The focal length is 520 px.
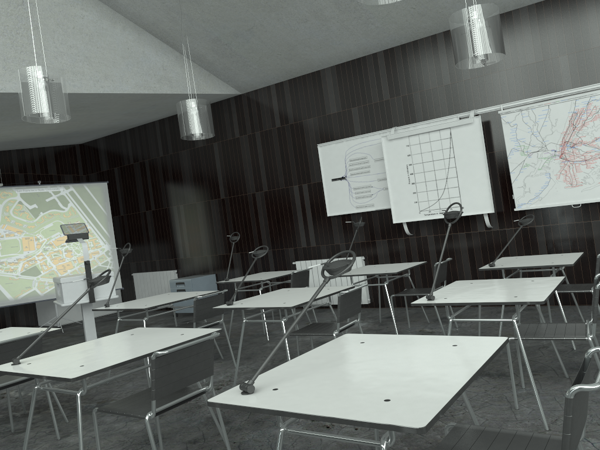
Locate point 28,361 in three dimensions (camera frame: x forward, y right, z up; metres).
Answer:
(2.52, -1.32, -0.66)

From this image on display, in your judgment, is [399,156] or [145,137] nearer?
[399,156]

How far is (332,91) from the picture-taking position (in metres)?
6.98

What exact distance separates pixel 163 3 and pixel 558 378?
5403mm

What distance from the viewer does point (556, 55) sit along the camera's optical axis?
5500 mm

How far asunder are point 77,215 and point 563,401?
7463 millimetres

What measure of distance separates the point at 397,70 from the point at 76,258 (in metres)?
5.64

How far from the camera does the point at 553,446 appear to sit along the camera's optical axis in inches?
62.1

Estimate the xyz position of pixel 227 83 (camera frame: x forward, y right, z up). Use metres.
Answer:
(7.54, -1.05, 2.05)

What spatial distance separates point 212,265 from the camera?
8.33m

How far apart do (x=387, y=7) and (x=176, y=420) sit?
4765 mm

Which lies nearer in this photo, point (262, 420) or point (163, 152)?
point (262, 420)

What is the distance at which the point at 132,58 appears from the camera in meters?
6.17

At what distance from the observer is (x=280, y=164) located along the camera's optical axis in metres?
7.48

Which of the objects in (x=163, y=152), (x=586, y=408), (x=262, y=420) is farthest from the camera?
(x=163, y=152)

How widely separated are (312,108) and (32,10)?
3500 mm

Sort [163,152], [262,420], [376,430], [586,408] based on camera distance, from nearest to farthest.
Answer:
[586,408] → [376,430] → [262,420] → [163,152]

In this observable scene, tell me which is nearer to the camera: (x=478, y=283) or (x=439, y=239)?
(x=478, y=283)

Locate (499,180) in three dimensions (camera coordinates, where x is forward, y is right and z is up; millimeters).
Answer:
(5852, 2247, 505)

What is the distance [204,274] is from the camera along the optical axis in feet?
27.7

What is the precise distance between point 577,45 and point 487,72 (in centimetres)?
92

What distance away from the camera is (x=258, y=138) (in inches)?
302

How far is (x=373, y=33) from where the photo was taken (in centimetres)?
626
